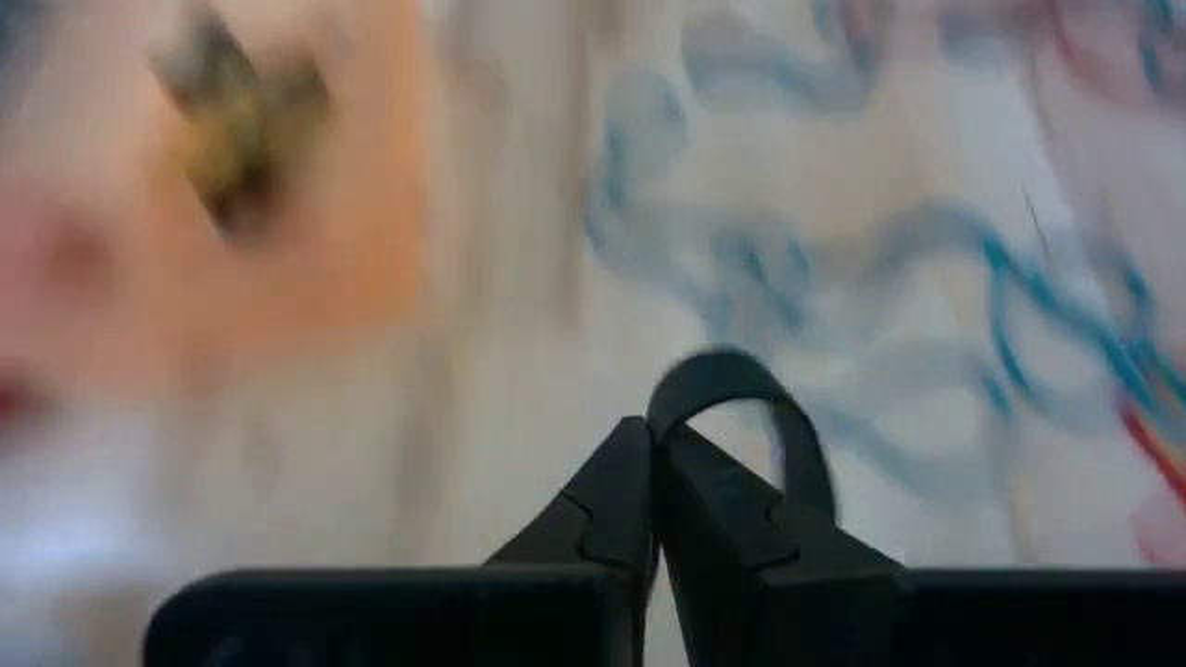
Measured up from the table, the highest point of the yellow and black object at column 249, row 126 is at 0.021 m.
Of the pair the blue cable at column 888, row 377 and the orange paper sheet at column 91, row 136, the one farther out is the orange paper sheet.
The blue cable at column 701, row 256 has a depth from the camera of 0.235 m.
